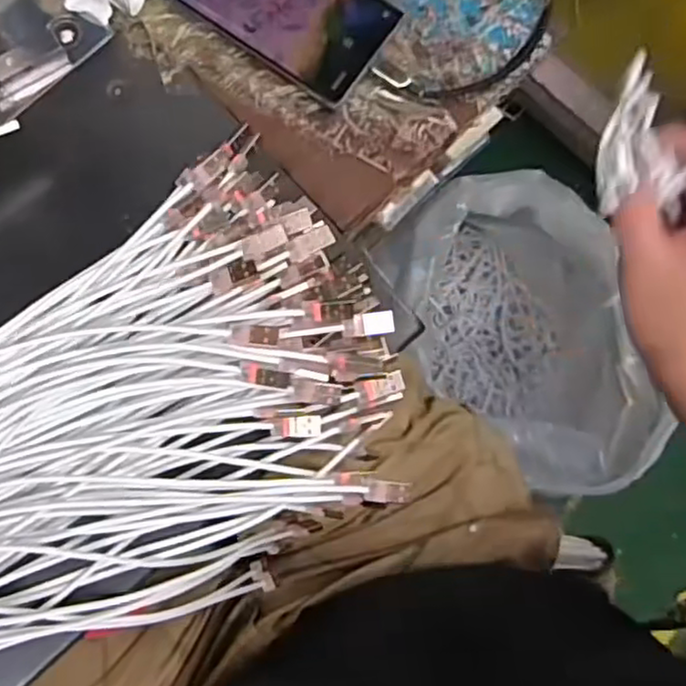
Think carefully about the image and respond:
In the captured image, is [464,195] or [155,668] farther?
[464,195]

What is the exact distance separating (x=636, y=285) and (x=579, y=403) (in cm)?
47.6

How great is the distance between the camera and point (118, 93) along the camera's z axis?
0.382 metres

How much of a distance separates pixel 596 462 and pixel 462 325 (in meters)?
0.335

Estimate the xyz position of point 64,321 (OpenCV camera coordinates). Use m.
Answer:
(-0.157, -0.012, 0.359)

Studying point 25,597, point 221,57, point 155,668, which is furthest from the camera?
point 155,668

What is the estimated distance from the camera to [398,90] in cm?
40.1

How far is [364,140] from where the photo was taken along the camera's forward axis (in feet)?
1.311

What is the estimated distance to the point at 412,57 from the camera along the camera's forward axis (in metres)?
0.407

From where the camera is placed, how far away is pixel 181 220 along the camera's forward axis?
36.9cm

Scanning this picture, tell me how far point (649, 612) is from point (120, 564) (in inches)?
46.55

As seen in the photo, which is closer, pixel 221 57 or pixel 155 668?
pixel 221 57

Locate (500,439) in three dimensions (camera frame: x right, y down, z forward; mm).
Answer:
(122, 75, 584)

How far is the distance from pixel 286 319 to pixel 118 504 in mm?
137

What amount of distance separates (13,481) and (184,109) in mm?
235

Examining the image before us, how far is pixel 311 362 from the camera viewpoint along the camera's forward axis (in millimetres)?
356

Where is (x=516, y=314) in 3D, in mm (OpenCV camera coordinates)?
(254, -48, 1079)

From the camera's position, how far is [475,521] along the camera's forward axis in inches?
20.96

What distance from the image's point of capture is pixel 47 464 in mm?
344

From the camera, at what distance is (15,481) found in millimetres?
340

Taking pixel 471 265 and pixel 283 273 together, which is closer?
pixel 283 273

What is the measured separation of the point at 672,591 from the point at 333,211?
45.20 inches

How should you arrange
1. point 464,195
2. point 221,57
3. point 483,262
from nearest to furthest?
point 221,57 → point 464,195 → point 483,262
